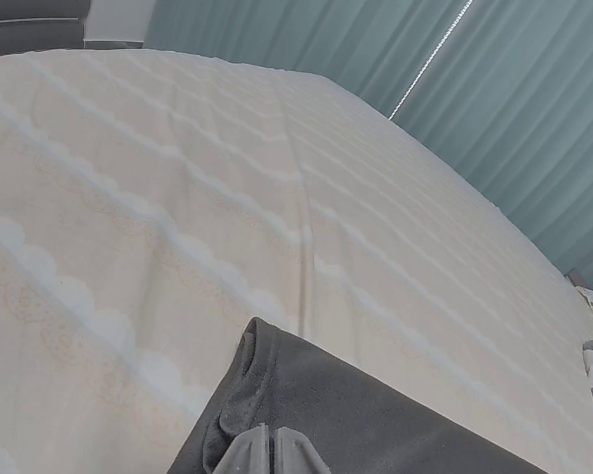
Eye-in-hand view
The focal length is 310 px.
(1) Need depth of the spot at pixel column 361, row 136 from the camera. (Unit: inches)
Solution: Maybe 25.5 in.
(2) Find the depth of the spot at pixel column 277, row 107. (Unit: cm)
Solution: 50.3 cm from the camera.
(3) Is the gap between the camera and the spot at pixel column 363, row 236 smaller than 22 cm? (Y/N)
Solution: N
